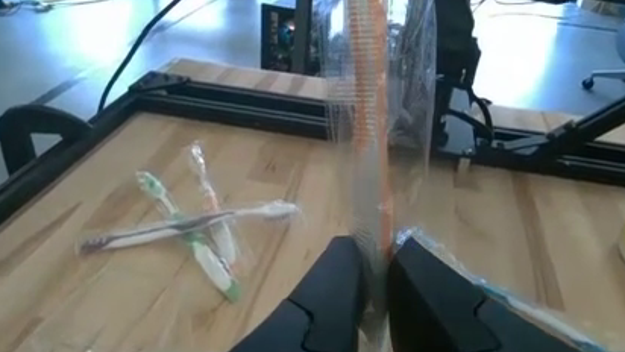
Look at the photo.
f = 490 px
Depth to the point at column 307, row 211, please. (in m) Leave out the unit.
0.485

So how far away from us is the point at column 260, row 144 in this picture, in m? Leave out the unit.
0.584

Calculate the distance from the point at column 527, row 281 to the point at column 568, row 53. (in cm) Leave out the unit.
347.6

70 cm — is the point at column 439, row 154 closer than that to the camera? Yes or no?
Yes.

